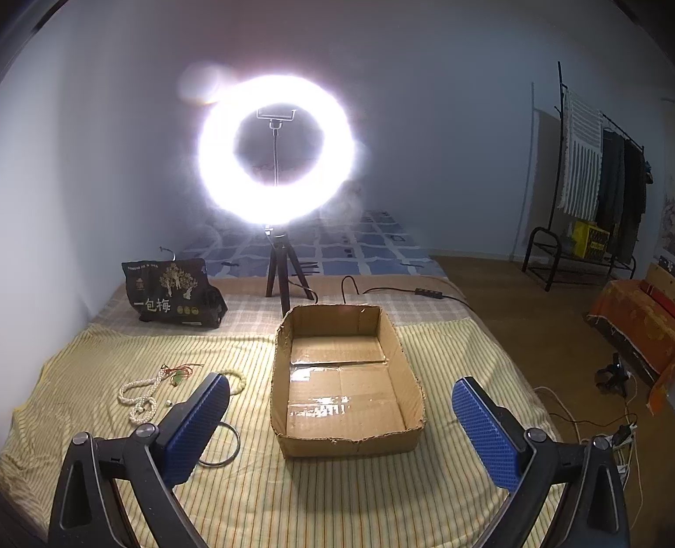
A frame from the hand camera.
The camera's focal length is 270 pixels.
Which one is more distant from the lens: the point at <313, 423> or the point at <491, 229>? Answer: the point at <491, 229>
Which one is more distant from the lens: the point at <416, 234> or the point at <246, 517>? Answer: the point at <416, 234>
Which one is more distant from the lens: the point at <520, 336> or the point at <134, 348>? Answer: the point at <520, 336>
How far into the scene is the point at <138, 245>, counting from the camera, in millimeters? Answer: 725 millimetres
